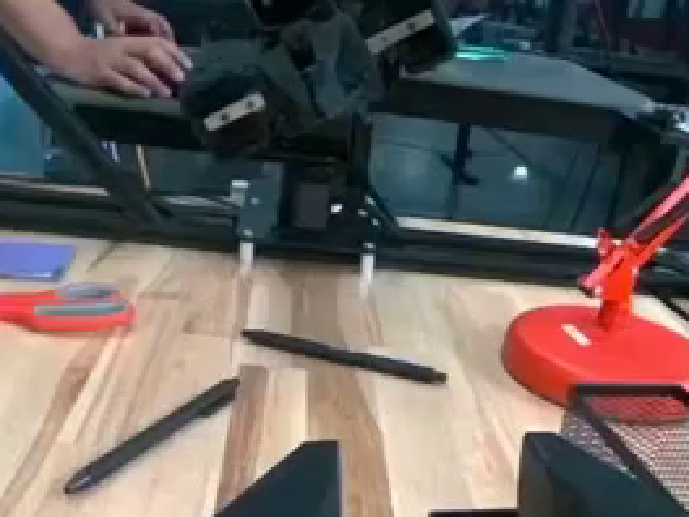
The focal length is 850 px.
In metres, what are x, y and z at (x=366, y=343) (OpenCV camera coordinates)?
(0.016, 0.062, 0.610)

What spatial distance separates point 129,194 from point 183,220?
51 millimetres

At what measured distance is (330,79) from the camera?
1.812 ft

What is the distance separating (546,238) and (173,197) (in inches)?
14.98

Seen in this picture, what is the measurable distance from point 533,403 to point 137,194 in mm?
388

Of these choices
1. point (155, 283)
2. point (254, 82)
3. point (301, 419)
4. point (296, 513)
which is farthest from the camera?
point (155, 283)

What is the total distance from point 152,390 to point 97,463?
0.090 meters

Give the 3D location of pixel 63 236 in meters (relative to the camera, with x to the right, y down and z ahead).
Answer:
(-0.242, -0.018, 0.741)

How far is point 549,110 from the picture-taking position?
1047 mm

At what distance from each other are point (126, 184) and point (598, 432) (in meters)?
0.518

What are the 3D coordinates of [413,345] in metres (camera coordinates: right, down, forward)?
(0.051, 0.064, 0.615)

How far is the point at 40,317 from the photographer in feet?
1.836

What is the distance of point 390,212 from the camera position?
0.788m

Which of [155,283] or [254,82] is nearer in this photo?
[254,82]

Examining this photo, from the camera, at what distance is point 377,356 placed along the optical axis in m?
0.575

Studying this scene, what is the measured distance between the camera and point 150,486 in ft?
1.350

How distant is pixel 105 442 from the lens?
0.445 m

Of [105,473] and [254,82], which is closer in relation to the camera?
[105,473]

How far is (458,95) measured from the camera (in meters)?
1.033

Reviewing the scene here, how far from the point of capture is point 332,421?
1.628 ft

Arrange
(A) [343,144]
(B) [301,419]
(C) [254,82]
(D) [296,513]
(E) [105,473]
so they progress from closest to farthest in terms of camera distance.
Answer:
(D) [296,513] → (E) [105,473] → (B) [301,419] → (C) [254,82] → (A) [343,144]

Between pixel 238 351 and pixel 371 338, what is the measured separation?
10.3 cm

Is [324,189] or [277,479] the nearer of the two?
[277,479]
